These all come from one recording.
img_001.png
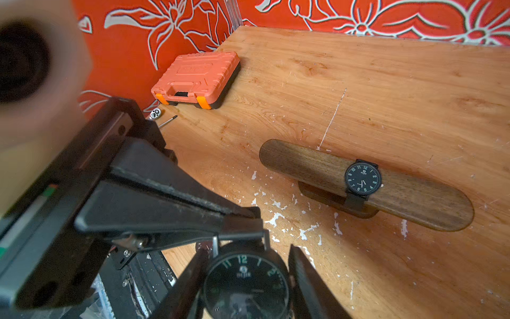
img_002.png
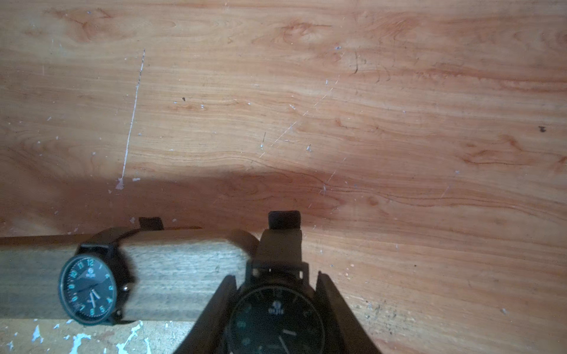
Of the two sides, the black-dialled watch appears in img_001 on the right.
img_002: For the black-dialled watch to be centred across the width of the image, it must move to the right.
